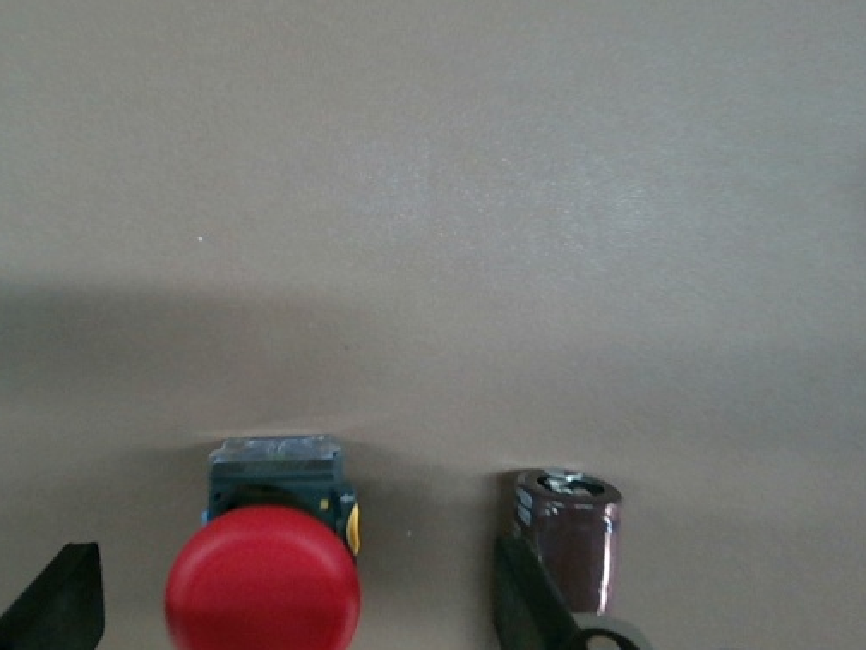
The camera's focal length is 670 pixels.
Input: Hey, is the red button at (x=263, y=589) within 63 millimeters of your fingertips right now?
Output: yep
